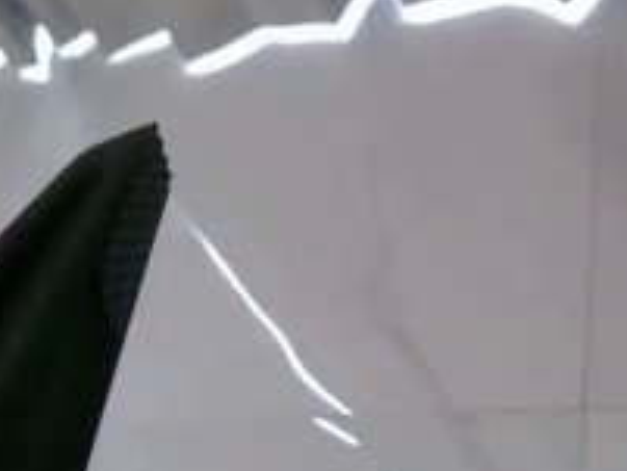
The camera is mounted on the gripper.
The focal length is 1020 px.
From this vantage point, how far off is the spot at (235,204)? around 1332 millimeters
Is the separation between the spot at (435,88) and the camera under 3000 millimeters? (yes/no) yes
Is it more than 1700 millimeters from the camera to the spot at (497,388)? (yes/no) no
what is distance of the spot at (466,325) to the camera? around 1102 millimeters
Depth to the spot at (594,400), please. around 992 millimeters
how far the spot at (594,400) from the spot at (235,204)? around 547 millimeters
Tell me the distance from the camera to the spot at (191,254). around 1315 millimeters
